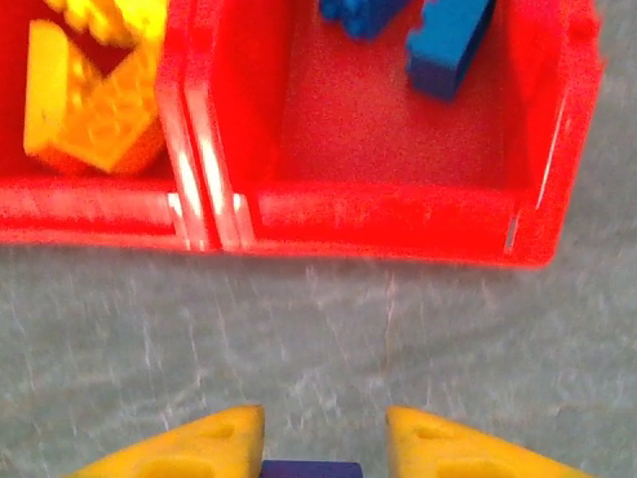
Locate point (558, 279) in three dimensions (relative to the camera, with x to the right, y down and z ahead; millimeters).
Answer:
(96, 16, 199)

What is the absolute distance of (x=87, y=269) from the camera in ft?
0.774

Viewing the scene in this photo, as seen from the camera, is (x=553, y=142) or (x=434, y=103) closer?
(x=553, y=142)

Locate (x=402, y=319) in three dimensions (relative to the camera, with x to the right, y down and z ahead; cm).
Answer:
(3.4, 3.3, 20.6)

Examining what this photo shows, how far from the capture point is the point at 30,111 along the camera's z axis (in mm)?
220

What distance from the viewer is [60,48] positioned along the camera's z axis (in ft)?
0.740

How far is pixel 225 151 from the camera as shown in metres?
0.168

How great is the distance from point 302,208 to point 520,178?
0.076 m

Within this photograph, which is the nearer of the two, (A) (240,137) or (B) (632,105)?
(A) (240,137)

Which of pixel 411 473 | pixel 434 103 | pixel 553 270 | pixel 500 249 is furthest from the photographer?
pixel 434 103

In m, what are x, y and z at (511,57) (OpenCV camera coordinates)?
(0.078, -0.073, 0.202)

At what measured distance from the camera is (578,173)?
8.17 inches

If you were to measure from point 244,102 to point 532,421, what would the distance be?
16.0 cm

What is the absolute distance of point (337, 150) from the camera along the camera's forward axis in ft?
0.742

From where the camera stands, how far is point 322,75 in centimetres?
23.7

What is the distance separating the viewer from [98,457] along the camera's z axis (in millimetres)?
213

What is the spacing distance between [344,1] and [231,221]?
109mm

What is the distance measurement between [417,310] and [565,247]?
6.5 cm

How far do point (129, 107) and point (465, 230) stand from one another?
0.151m

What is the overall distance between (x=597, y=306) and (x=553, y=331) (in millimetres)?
20

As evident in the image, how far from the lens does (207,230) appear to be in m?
0.187

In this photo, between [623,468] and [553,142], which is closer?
[553,142]

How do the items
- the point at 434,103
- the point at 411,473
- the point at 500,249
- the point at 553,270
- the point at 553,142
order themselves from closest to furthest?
1. the point at 411,473
2. the point at 553,142
3. the point at 500,249
4. the point at 553,270
5. the point at 434,103
